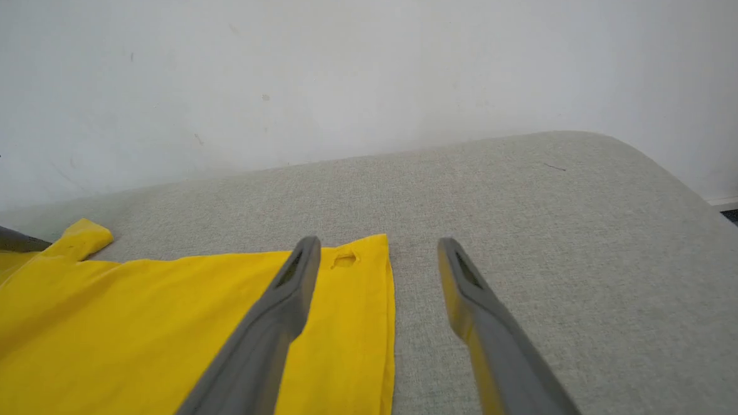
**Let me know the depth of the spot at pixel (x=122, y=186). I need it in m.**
0.536 m.

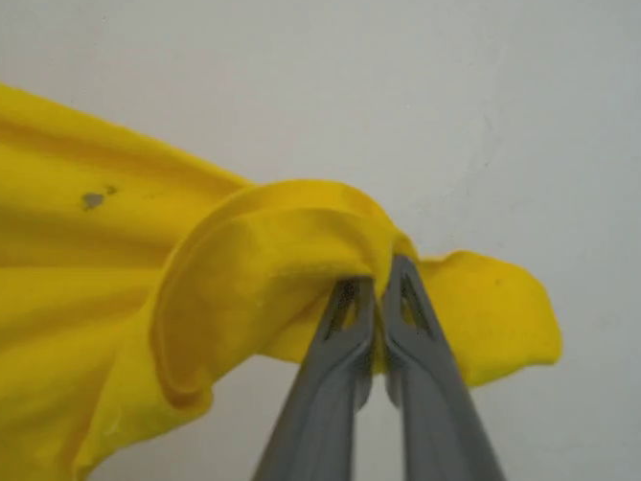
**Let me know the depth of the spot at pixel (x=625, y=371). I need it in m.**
0.269 m.

